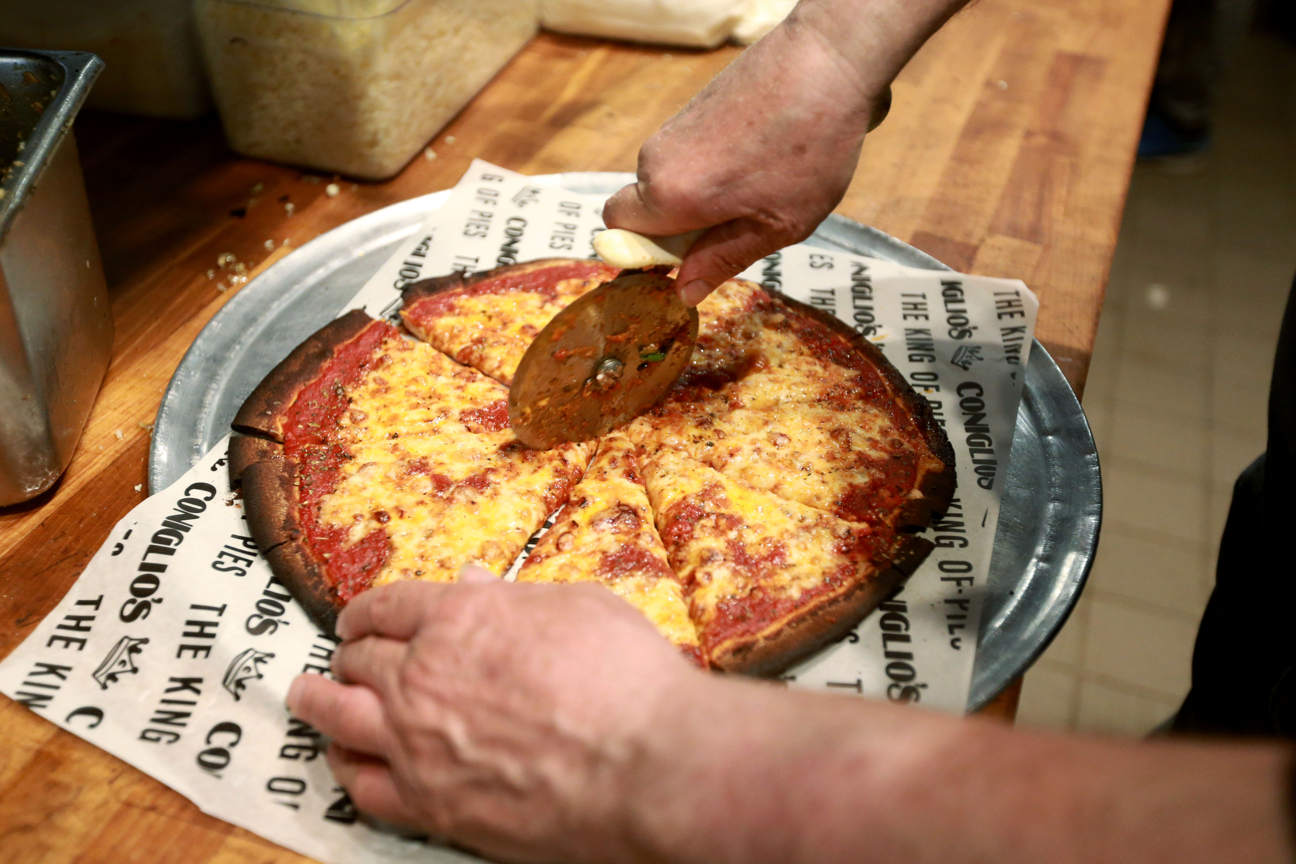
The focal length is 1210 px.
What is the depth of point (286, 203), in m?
0.714
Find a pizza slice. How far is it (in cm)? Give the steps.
Location: (385, 466)
Endpoints: (230, 448), (572, 485)
Size in the image = sqrt((572 - 230)**2 + (485 - 448)**2) = 344 px
Real size ~ 15.4 cm
Distance from the camera = focal length * real size / size in the image = 1210 * 15.4 / 344 = 54.2 cm
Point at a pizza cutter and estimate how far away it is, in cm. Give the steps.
Location: (603, 360)
Endpoints: (515, 434), (678, 295)
Size in the image = sqrt((678 - 515)**2 + (434 - 295)**2) = 214 px
Real size ~ 9.6 cm
Distance from the camera = focal length * real size / size in the image = 1210 * 9.6 / 214 = 54.3 cm
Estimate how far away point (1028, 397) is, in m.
0.588
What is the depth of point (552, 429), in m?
0.555
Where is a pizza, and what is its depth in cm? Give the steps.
Location: (629, 503)
Endpoints: (235, 441), (950, 498)
Size in the image = sqrt((950 - 235)**2 + (498 - 441)**2) = 717 px
Real size ~ 32.4 cm
Distance from the camera = focal length * real size / size in the image = 1210 * 32.4 / 717 = 54.7 cm
